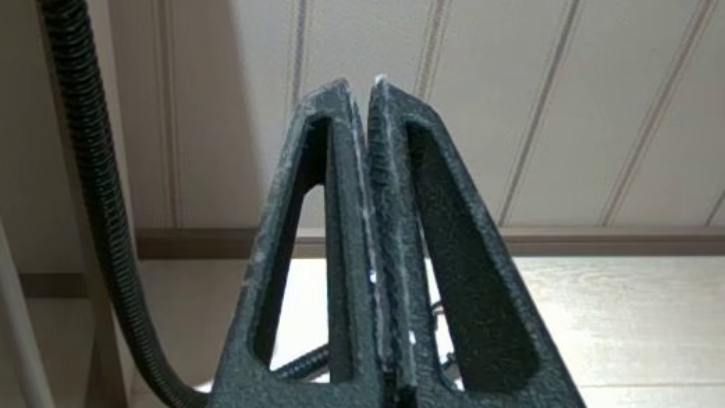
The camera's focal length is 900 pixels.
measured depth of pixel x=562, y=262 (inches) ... 44
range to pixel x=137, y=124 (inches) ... 38
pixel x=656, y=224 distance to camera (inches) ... 47
